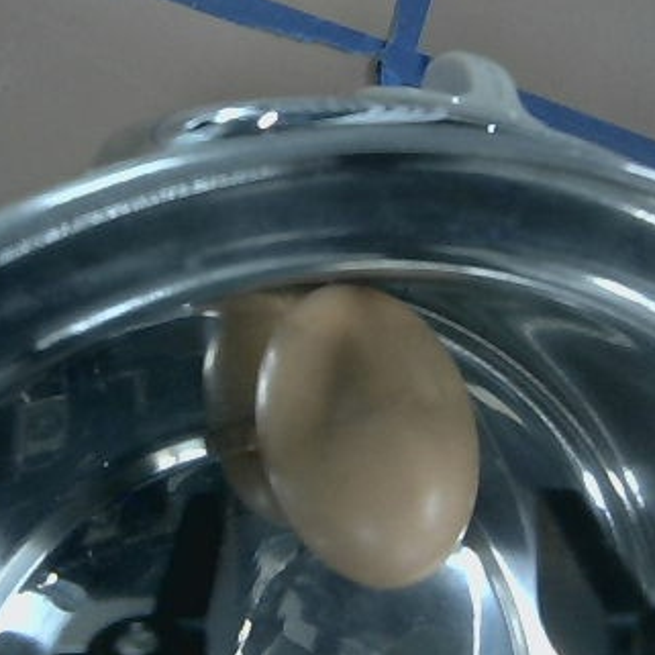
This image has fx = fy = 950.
From the fingertips, the distance to the egg @ (366,421) comes to 2.2 centimeters.
